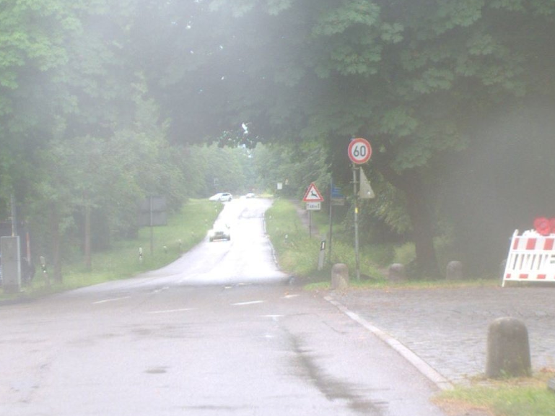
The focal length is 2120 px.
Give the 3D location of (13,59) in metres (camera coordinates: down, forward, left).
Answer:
(-3.43, 49.61, 6.14)

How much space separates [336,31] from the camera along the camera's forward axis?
50391 mm

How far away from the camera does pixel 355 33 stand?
50.3 meters

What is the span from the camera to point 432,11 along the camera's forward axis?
51.1 m

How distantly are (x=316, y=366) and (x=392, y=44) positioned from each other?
97.8ft

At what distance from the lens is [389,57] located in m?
49.7

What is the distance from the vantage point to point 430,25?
171ft

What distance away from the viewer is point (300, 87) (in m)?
52.2

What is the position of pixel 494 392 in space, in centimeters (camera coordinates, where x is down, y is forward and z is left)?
(145, 1682, -172)

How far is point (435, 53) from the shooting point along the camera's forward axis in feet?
168

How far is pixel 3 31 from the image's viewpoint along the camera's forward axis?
50406 millimetres

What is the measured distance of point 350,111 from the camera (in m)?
51.4

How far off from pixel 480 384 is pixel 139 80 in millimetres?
36419

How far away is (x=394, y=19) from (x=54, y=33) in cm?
803

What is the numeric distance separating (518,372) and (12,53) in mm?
32951

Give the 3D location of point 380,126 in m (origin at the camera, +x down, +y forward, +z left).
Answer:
(-2.10, 55.13, -2.65)
